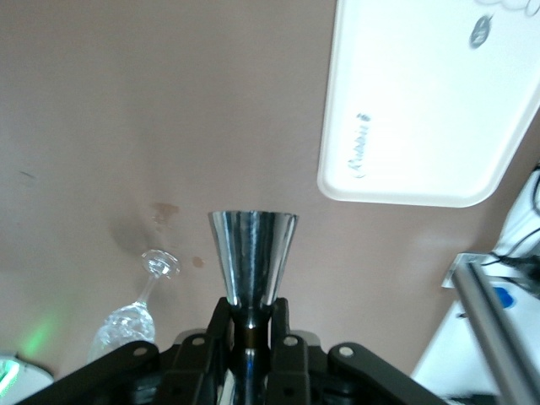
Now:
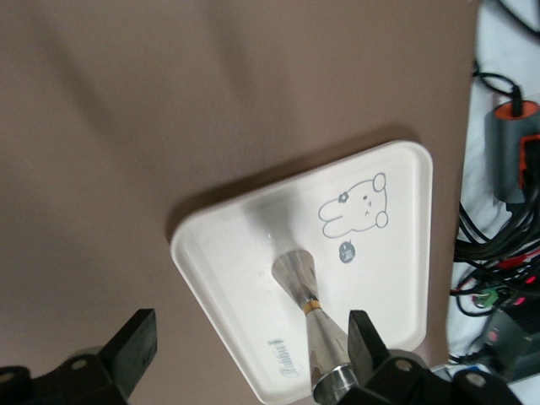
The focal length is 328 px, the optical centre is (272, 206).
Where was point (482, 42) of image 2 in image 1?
out of view
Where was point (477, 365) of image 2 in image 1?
[515, 270]
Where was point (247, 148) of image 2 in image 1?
out of view
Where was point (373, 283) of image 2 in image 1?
[480, 93]
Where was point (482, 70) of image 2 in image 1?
out of view
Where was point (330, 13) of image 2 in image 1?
out of view
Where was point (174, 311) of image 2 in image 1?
[305, 19]
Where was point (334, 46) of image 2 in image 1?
out of view
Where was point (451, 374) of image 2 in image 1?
[485, 270]
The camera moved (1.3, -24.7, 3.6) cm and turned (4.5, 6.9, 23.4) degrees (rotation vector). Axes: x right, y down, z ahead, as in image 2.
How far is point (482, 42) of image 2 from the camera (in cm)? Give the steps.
Match in image 1: out of view, so can't triangulate
Depth ≈ 24.7 cm
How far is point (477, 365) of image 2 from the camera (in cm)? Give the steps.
Match in image 1: (515, 270)
Lens distortion: small
Without the rotation = (515, 270) rotated by (-4.5, -6.9, -23.4) degrees = (470, 203)
Shift in y = 203 − 365 = -162 px
Pixels from centre = 203 − 206 = -3 px
Depth = (focal length × move down − pixels from centre × move ahead) ÷ shift = (328 × (-24.7) − (-3) × 3.6) ÷ (-162) = (-8101.6 − (-10.8)) ÷ (-162) = -8090.8 ÷ (-162) = 49.9 cm
